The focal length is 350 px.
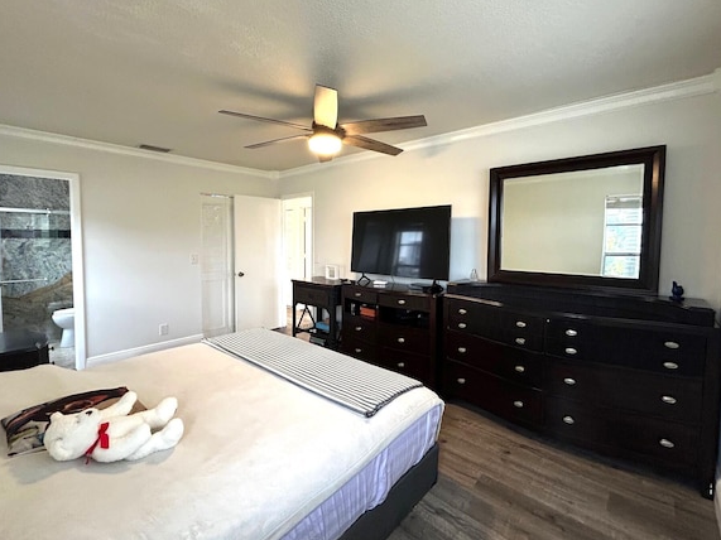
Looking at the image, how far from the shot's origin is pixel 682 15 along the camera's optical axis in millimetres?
1604

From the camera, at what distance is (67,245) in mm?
3871

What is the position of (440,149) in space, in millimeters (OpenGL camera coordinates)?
(801, 1234, -3499)

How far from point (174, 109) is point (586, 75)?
9.66 feet

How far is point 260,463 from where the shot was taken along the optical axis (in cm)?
121

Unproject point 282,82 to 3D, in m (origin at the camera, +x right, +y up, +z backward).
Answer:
(-0.52, 1.24, -2.21)

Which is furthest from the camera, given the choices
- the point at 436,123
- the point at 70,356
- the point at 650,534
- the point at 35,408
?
the point at 70,356

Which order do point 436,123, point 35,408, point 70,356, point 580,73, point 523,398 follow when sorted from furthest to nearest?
point 70,356
point 436,123
point 523,398
point 580,73
point 35,408

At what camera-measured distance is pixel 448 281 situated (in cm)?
333

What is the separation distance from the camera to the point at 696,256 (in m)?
2.35

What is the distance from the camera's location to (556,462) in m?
2.35

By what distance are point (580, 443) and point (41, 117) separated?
491cm

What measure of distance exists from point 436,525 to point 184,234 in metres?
4.11

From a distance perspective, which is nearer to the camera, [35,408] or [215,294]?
[35,408]

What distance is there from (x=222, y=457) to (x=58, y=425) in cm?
55

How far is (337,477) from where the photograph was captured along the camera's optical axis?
4.30 feet

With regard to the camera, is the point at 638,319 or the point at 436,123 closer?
the point at 638,319

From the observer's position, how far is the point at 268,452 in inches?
49.8

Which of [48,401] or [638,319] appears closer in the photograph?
[48,401]

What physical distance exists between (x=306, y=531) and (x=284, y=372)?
0.84m

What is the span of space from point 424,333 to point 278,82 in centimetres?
234

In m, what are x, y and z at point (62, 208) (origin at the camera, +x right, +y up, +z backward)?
(-3.41, 0.71, -3.81)

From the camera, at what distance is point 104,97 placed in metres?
2.44
